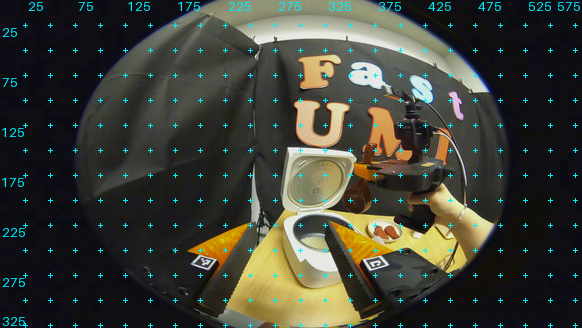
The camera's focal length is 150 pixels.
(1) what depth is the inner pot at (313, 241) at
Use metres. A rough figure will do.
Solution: 0.48
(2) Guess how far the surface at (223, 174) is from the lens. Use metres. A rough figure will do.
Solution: 0.72
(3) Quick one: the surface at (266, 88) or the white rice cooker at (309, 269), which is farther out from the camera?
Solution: surface at (266, 88)
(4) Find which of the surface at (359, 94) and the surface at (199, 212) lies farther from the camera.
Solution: surface at (359, 94)
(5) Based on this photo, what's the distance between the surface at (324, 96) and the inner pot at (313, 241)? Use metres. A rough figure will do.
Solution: 0.84
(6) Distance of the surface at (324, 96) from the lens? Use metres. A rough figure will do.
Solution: 0.75
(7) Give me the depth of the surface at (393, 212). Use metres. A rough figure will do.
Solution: 0.76
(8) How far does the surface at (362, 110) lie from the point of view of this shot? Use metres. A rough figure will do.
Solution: 0.70
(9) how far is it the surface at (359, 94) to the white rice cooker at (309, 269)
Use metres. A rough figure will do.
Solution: 0.92
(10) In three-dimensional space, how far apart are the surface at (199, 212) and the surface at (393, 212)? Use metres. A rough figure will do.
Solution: 1.15
